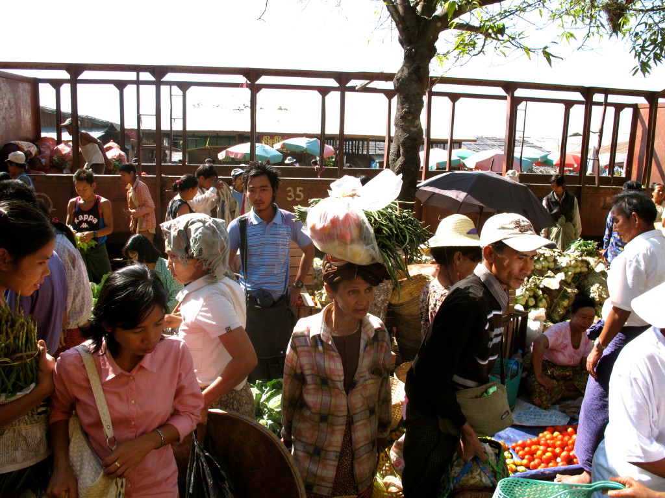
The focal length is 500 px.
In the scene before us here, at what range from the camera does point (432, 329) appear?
2.24 meters

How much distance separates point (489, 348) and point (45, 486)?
1.82 meters

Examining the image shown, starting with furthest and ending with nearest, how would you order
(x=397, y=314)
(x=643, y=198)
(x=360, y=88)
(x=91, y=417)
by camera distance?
(x=360, y=88) → (x=397, y=314) → (x=643, y=198) → (x=91, y=417)

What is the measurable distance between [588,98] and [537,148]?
76.9 ft

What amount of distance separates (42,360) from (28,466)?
34cm

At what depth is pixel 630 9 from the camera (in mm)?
6562

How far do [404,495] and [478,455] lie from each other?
45 cm

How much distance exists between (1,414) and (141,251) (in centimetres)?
292

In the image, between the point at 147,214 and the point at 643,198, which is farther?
the point at 147,214

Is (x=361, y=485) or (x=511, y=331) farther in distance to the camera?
(x=511, y=331)

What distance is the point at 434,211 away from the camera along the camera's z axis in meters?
9.30

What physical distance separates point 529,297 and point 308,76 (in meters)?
5.11

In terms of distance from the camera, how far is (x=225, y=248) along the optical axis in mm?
2430

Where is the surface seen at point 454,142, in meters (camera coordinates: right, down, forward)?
(7.10, -6.16, 29.02)

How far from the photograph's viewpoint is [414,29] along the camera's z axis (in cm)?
517

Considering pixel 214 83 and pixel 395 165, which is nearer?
pixel 395 165

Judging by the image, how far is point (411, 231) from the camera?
2295 mm

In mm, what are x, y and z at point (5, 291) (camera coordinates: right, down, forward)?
(-1365, 178, 2088)

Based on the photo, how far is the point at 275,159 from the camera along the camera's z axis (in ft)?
68.6

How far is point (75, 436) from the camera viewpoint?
66.2 inches

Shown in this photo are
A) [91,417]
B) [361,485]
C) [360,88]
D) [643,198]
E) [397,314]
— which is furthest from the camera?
[360,88]

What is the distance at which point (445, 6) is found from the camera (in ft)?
13.3

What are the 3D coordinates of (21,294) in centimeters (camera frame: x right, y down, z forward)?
(-118, 17, 190)
